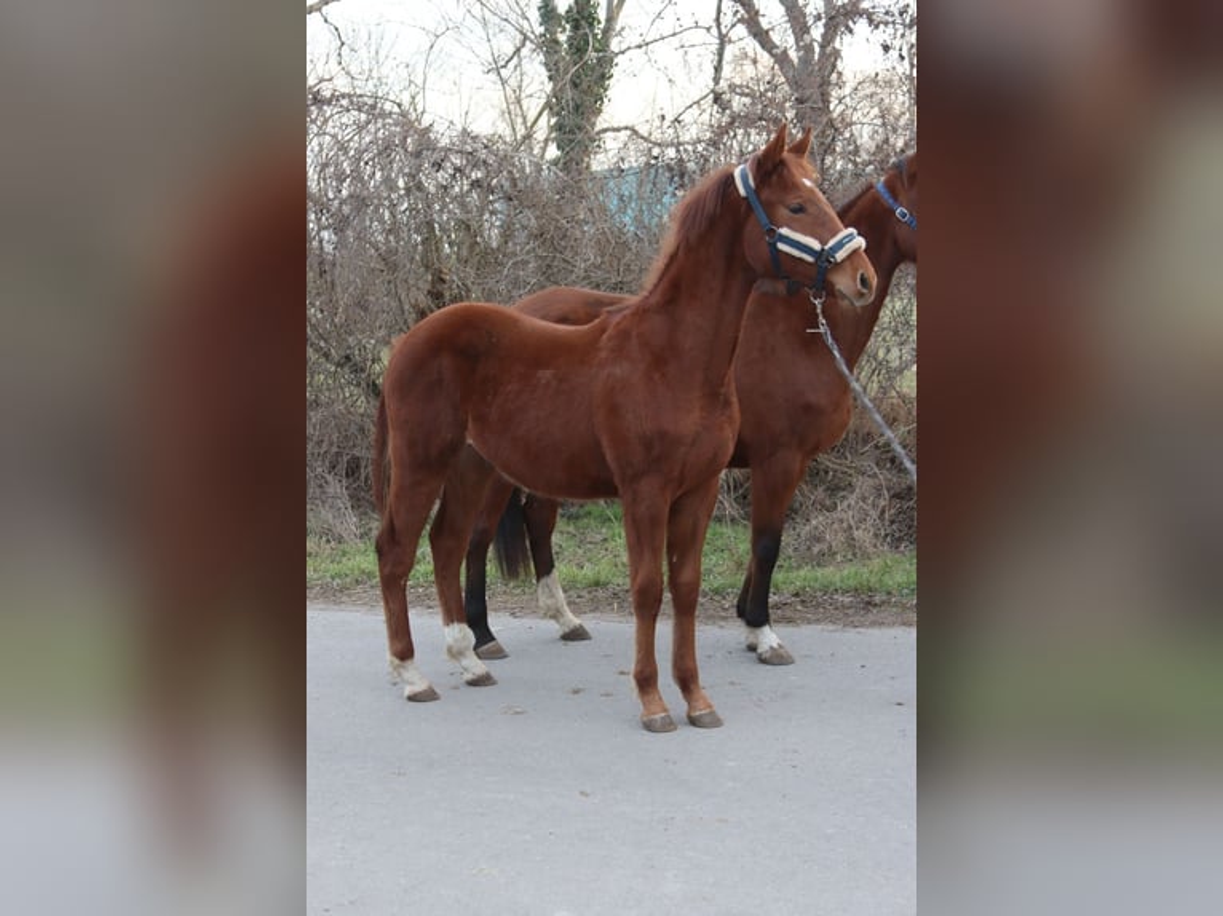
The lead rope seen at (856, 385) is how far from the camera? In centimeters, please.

471.3 cm

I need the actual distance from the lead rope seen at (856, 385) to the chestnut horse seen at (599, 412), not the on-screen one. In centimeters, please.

78.2 cm

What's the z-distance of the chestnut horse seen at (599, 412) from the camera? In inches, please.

184.3 in

